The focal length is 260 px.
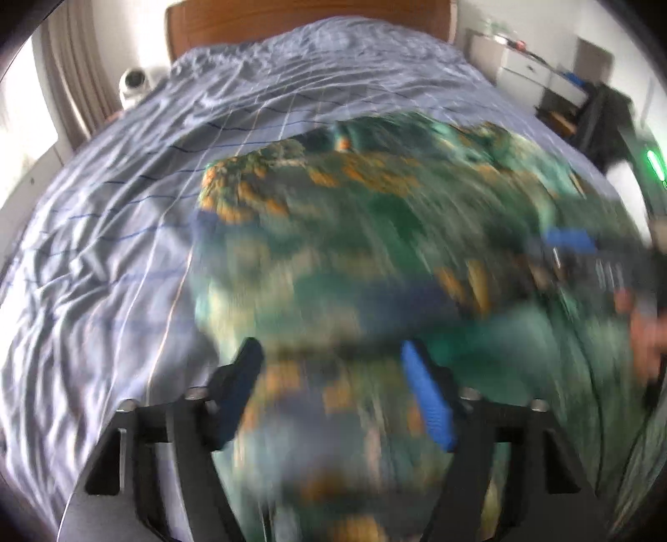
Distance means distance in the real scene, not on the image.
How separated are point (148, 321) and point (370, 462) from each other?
0.613 ft

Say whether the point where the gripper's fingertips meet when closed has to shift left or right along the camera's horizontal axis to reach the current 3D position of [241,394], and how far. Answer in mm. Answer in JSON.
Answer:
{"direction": "left", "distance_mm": 34}

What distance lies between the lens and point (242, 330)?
140mm

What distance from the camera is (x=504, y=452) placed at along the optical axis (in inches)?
3.56

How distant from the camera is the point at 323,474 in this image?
0.096 m

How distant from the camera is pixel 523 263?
6.35 inches

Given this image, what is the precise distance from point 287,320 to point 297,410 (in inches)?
1.99

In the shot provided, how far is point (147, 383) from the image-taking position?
5.33 inches

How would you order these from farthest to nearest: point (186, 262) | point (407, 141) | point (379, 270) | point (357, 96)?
point (357, 96), point (407, 141), point (186, 262), point (379, 270)

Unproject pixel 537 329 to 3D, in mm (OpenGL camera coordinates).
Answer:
(141, -37, -131)

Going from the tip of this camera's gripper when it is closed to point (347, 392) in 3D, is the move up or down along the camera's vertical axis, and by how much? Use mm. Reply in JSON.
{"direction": "down", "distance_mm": 24}

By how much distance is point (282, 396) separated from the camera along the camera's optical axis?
12.1 centimetres

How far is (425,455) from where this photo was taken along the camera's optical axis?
3.87 inches

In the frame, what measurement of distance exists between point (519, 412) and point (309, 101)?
49.5cm

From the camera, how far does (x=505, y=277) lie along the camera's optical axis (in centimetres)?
15.4

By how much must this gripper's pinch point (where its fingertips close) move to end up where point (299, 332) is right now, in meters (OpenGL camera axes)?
(-0.017, 0.004, -0.009)

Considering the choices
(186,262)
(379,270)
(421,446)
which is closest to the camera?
(421,446)

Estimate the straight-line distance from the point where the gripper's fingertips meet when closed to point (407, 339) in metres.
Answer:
0.042

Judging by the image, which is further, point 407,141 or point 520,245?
point 407,141

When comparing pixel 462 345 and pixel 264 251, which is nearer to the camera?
pixel 462 345

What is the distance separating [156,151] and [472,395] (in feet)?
1.404

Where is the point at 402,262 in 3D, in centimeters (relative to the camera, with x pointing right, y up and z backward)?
(4.5, 0.9, -15.9)

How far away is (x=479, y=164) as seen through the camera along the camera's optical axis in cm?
24.1

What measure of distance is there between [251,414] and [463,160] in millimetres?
307

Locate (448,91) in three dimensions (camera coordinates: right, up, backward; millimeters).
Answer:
(319, 502, -510)

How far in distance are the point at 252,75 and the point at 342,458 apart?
0.958 metres

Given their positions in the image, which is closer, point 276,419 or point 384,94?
point 276,419
